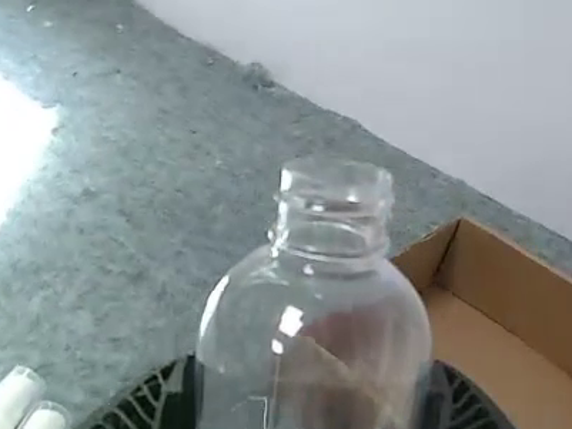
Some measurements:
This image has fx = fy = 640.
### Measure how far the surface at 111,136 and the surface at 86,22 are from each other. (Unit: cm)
18.4

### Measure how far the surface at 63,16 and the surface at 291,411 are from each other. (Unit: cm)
54.0

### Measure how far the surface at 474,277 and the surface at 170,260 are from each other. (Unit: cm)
16.7

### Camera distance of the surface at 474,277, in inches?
13.9

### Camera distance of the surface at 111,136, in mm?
437

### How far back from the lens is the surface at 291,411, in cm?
11.0

